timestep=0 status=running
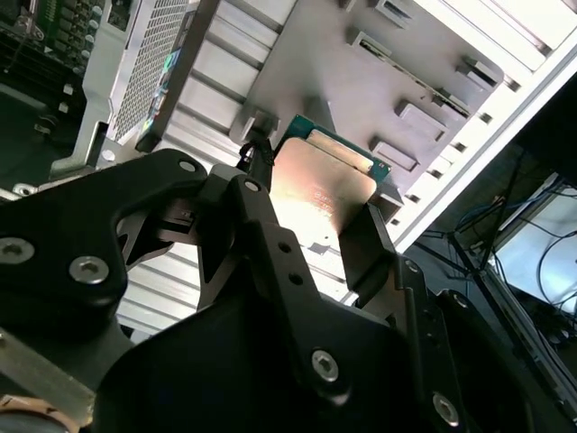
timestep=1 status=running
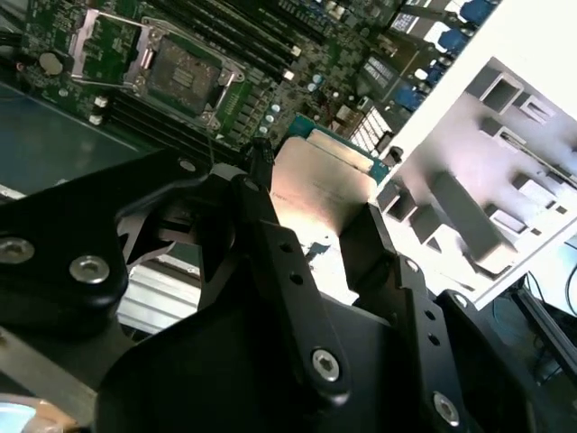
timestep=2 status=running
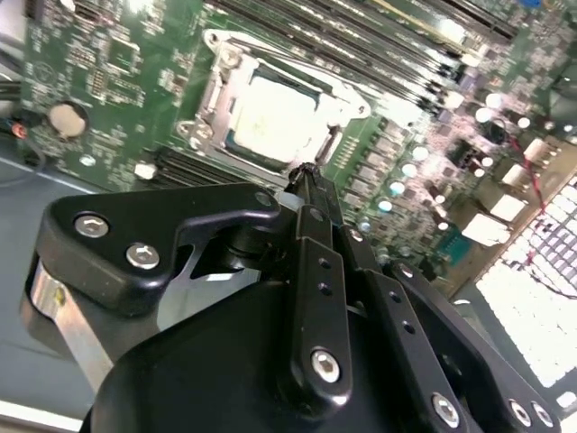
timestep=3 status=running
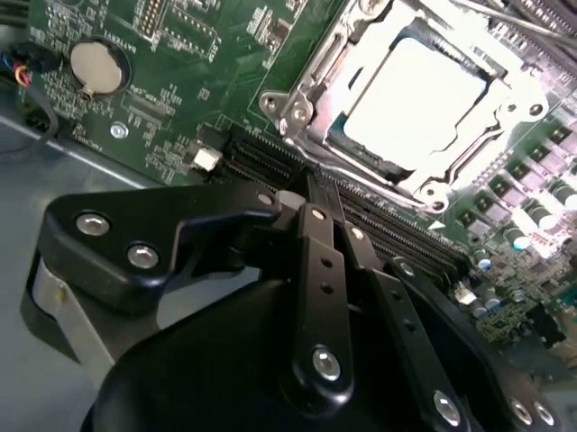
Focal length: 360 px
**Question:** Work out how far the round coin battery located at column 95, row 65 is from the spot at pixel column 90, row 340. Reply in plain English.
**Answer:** Measured point to point, the round coin battery located at column 95, row 65 and the spot at pixel column 90, row 340 are 11.6 cm apart.

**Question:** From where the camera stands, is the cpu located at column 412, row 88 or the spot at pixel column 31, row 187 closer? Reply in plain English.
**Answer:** Checking the cpu located at column 412, row 88 against the spot at pixel column 31, row 187, the one with less depth is the cpu located at column 412, row 88.

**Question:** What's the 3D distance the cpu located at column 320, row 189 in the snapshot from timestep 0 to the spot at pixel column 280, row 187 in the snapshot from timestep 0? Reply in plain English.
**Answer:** The cpu located at column 320, row 189 in the snapshot from timestep 0 and the spot at pixel column 280, row 187 in the snapshot from timestep 0 sit about 1.7 cm from each other.

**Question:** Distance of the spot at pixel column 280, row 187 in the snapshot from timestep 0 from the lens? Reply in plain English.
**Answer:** The camera sees the spot at pixel column 280, row 187 in the snapshot from timestep 0 at a depth of 15.0 cm.

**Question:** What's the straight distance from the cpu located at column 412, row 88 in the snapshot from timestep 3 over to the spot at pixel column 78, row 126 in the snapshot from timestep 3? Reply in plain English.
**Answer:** distance from the cpu located at column 412, row 88 in the snapshot from timestep 3 to the spot at pixel column 78, row 126 in the snapshot from timestep 3 is roughly 14.6 cm

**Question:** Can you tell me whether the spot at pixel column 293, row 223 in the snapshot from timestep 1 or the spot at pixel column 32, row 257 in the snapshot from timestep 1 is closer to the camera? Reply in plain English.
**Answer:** Of the spot at pixel column 293, row 223 in the snapshot from timestep 1 and the spot at pixel column 32, row 257 in the snapshot from timestep 1, the lower depth value goes to the spot at pixel column 32, row 257 in the snapshot from timestep 1.

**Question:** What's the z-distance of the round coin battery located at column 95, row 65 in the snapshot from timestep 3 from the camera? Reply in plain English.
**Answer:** Looking through the camera, the round coin battery located at column 95, row 65 in the snapshot from timestep 3 is about 14.0 cm away.

